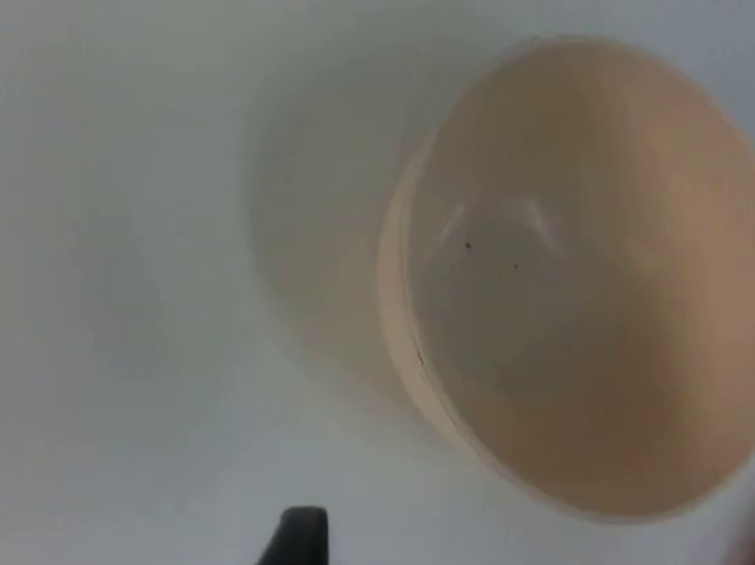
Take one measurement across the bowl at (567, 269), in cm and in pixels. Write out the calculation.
Real size ≈ 13.8 cm
Opposite edges: (565, 40), (565, 505)
Apparent size = 505 - 40 = 465 px
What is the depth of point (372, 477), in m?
0.283
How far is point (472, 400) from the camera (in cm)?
29.9
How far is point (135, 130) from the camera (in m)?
0.269
